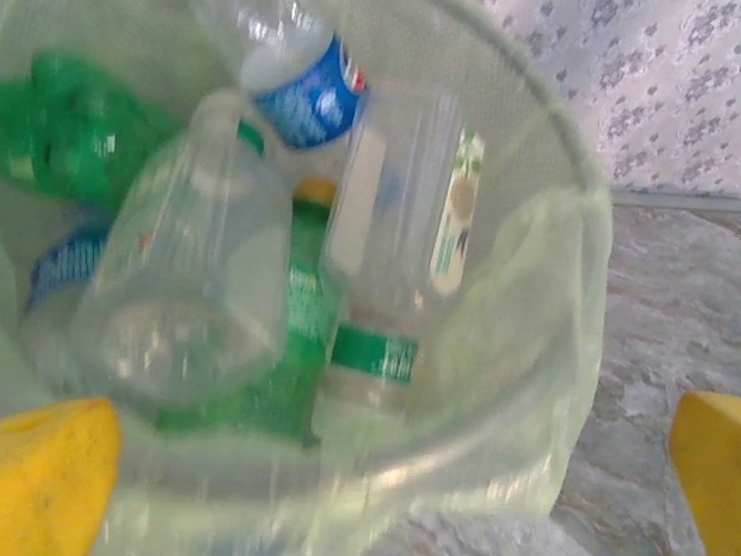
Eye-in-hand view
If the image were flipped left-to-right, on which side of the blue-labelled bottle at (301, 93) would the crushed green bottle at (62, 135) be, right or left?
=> Right.
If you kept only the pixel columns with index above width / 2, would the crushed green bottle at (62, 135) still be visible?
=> No.
